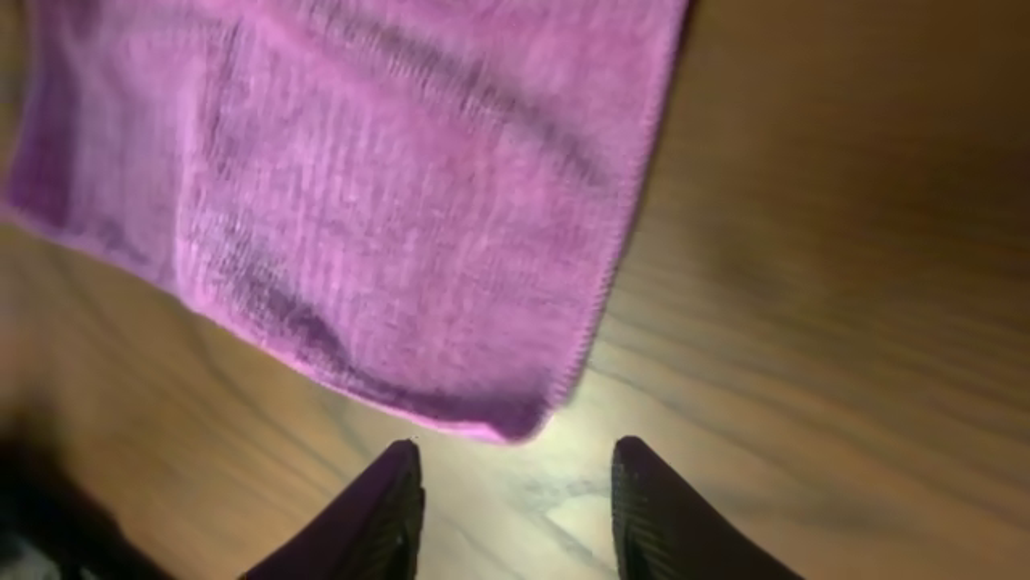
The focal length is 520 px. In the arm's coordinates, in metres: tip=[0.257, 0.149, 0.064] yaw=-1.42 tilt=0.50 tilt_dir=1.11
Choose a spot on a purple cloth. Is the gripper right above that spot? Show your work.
Purple cloth: at (348, 163)
Going straight down, the gripper lands at: (610, 366)
Error right in the picture: about -0.098 m
Error up in the picture: about 0.065 m
Picture right, in the arm's axes = (cos(yaw), sin(yaw)) = (cos(-1.42), sin(-1.42)) = (0.150, -0.989)
Picture up, in the arm's axes = (-sin(yaw), cos(yaw)) = (0.989, 0.150)
Move = error right * picture right + error up * picture up = -0.098 * (0.150, -0.989) + 0.065 * (0.989, 0.150) = (0.050, 0.107) m
Goal = tip + move = (0.257, 0.149) + (0.050, 0.107) = (0.307, 0.256) m
Distance to move = sqrt(0.050^2 + 0.107^2) = 0.118 m
Lined up (within 0.02 m)? 0.118 >= 0.02, so no
